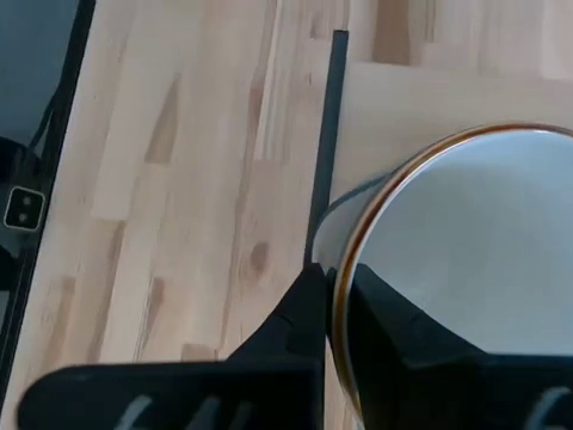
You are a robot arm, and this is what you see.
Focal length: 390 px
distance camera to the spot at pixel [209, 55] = 46.2 cm
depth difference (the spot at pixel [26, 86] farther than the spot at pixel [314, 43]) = 95.9 cm
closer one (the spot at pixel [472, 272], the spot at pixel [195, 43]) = the spot at pixel [472, 272]
